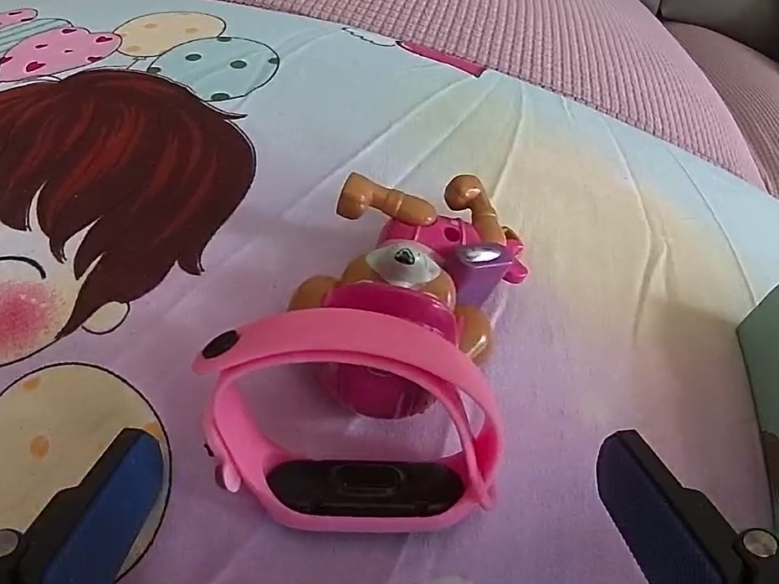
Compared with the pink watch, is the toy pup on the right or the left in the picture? right
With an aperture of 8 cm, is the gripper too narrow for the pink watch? nope
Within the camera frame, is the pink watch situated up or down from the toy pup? down
